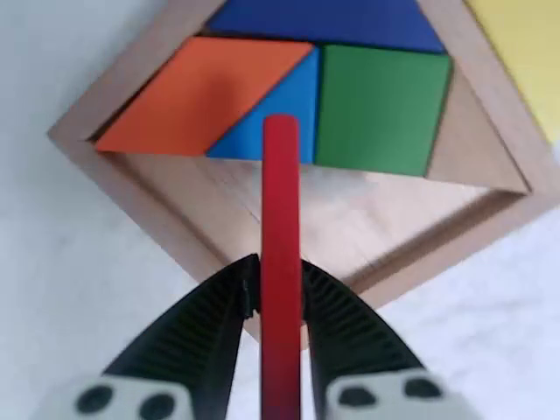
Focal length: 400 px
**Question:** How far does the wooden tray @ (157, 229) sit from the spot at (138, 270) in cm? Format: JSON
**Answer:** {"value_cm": 2.5}

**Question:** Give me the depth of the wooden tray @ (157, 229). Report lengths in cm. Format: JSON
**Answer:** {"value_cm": 15.5}

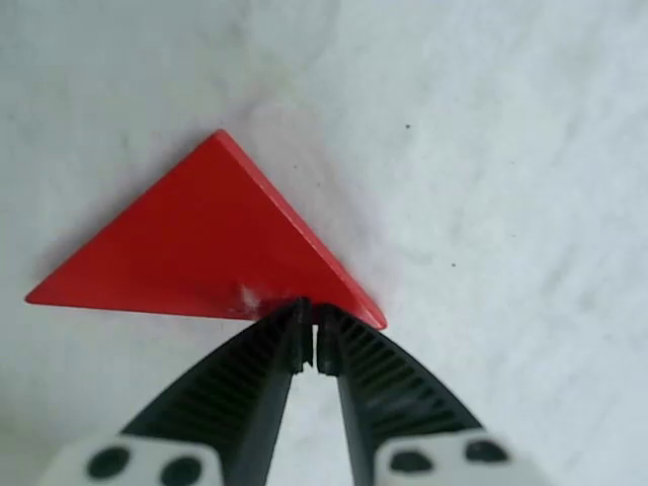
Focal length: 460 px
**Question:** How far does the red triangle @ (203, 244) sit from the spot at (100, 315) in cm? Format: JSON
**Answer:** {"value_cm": 4.1}

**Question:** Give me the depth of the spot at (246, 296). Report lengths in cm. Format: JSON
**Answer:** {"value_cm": 11.9}

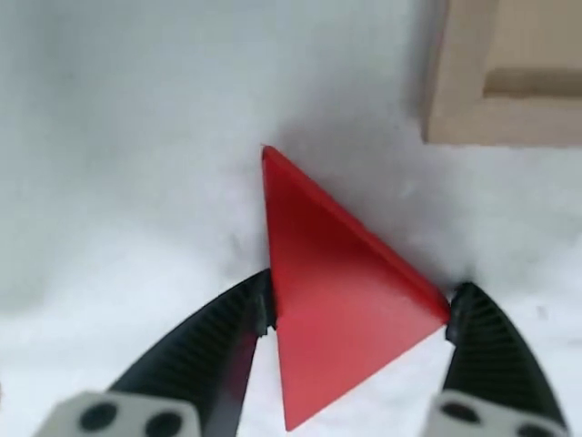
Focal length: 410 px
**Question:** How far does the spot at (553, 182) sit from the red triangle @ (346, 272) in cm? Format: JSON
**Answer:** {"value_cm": 6.4}

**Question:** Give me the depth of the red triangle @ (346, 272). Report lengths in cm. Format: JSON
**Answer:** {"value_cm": 12.1}

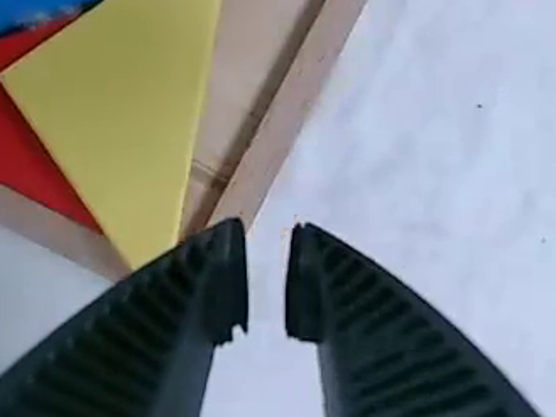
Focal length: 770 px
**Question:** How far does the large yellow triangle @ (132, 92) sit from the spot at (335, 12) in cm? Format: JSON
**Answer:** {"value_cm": 5.6}

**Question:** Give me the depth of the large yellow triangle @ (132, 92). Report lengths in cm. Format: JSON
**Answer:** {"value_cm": 18.9}

